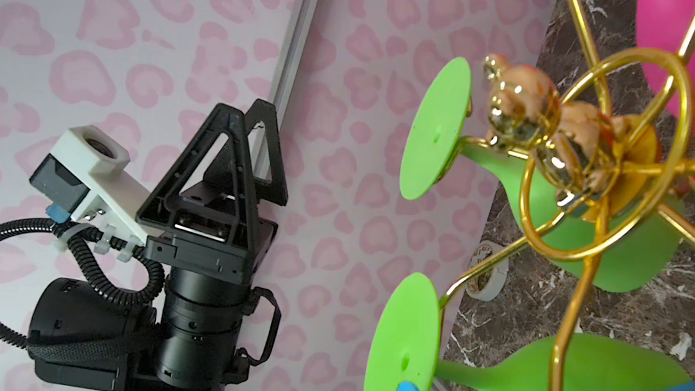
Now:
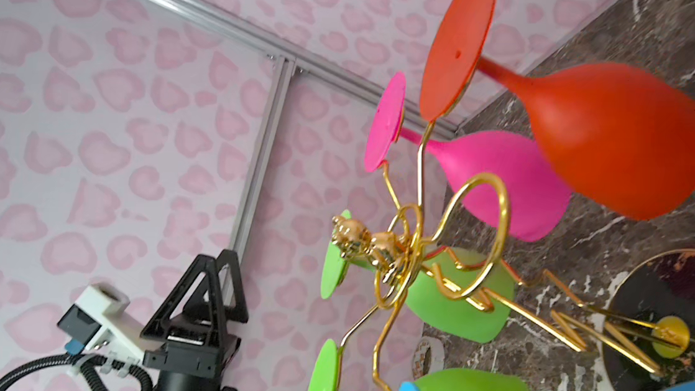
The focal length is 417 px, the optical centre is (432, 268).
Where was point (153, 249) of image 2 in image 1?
[181, 88]
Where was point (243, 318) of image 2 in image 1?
[281, 198]
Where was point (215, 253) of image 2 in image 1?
[246, 103]
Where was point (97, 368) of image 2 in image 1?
[91, 245]
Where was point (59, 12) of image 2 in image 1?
out of view
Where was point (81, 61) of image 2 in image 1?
out of view
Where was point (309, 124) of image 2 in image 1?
out of view
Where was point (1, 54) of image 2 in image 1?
out of view
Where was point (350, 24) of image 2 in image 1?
out of view
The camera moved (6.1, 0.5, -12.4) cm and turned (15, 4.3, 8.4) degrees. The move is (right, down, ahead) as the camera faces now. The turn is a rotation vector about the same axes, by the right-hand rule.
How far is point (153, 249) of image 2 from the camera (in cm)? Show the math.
In image 1: (181, 88)
Lens distortion: small, but non-square pixels can throw off triangulation
Estimated depth ≈ 74.1 cm
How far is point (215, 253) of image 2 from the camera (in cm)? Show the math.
In image 1: (246, 103)
Lens distortion: small, but non-square pixels can throw off triangulation
Estimated depth ≈ 78.6 cm
